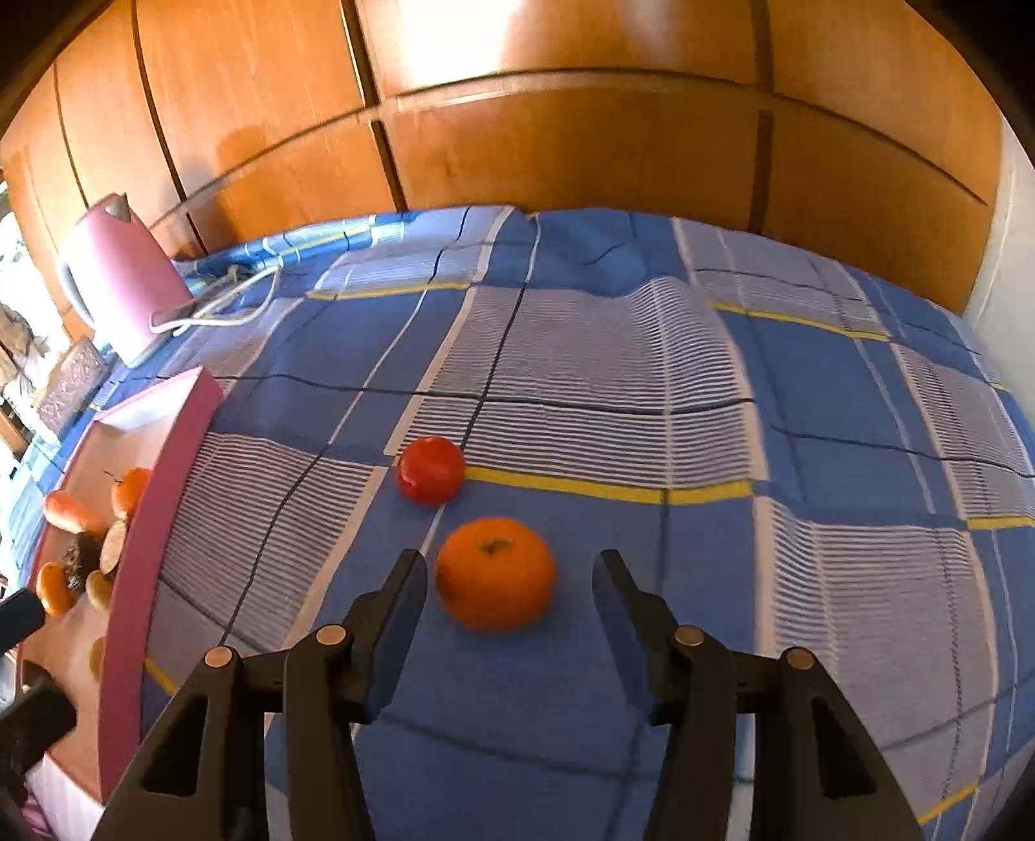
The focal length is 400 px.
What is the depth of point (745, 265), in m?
0.255
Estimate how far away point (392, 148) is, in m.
0.328
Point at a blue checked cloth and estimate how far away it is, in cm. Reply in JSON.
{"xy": [799, 451], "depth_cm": 16.0}
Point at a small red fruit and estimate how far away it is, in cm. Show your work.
Position in the image: (429, 474)
Opposite edges: (422, 503), (439, 437)
Size in pixels = sqrt((439 - 422)**2 + (503 - 437)**2) = 68 px
Real size ~ 2.9 cm
Depth = focal length * real size / size in pixels = 400 * 2.9 / 68 = 17.1 cm
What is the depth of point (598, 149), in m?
0.296
